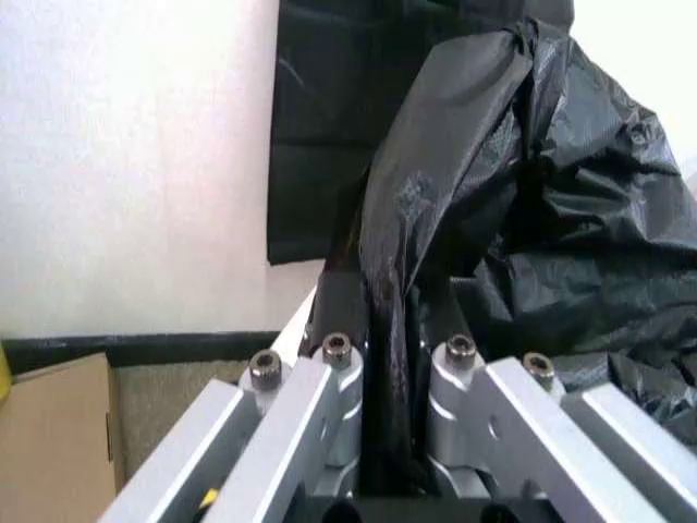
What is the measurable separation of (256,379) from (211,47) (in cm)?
30.9

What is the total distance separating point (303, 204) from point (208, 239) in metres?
0.127

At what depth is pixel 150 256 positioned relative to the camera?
0.428 metres

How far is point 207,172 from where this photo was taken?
0.385m

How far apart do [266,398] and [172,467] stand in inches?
0.91

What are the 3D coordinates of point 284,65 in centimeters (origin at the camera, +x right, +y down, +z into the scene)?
(-5.5, -13.5, 32.3)

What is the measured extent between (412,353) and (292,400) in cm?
3.8

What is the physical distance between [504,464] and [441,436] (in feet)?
0.060

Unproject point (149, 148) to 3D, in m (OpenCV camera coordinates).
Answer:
(-0.198, -0.087, 0.358)

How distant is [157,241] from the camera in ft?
1.372

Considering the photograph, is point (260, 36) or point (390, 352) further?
point (260, 36)

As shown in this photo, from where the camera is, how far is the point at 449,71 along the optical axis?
122mm

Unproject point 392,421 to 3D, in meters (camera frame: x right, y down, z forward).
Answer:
(0.013, 0.033, 0.098)

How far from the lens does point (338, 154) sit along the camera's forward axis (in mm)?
375

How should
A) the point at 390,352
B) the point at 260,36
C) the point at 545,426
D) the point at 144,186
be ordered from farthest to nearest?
the point at 144,186, the point at 260,36, the point at 390,352, the point at 545,426

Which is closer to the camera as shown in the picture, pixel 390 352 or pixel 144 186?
pixel 390 352

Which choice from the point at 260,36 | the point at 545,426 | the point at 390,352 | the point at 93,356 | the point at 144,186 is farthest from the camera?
the point at 93,356

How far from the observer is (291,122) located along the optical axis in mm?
349

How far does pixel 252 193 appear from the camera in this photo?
1.344 ft

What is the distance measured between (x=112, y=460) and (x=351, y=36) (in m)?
0.435

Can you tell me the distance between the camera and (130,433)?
482mm

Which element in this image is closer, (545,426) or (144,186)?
(545,426)

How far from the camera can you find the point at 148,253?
0.425 meters
